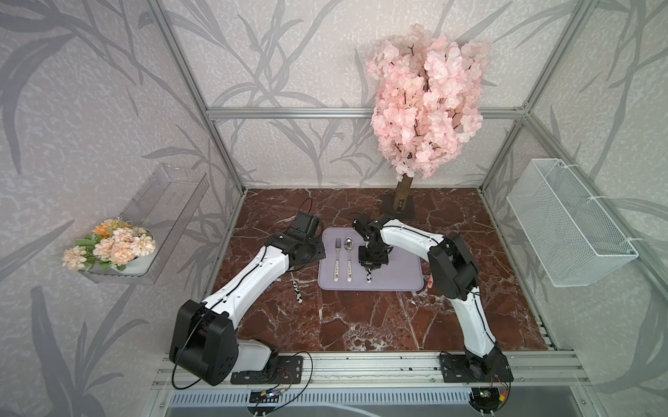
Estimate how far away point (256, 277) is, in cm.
50.0
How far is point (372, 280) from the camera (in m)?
0.925
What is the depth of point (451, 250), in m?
0.614
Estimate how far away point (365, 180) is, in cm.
124.9
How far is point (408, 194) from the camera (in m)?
1.053
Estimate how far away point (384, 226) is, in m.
0.713
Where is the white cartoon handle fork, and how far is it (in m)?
(338, 243), 1.029 m
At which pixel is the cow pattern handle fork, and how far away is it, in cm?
(299, 300), 87.3 cm
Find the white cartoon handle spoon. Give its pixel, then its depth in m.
(348, 242), 1.010 m
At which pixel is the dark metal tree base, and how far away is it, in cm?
(388, 202), 119.2 cm
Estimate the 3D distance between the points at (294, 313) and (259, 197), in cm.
58.8
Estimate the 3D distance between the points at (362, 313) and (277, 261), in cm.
44.1
